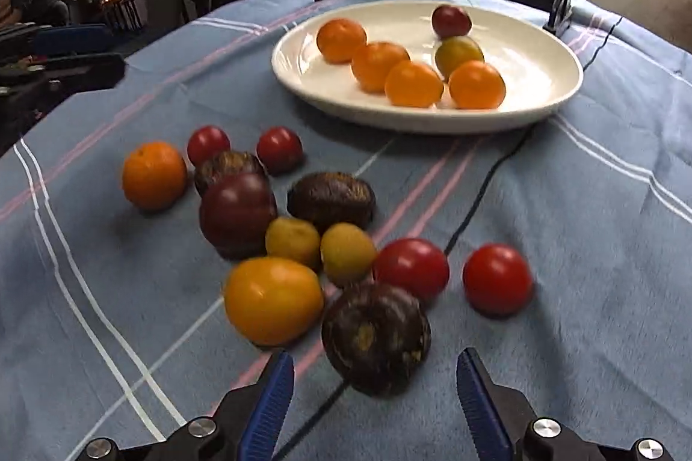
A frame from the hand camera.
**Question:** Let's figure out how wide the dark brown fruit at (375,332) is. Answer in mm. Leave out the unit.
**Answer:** 41

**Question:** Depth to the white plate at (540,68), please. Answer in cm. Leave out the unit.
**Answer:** 27.1

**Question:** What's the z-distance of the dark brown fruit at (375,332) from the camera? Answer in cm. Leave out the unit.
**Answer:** 13.4

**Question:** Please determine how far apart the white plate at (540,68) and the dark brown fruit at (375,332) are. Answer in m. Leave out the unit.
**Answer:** 0.279

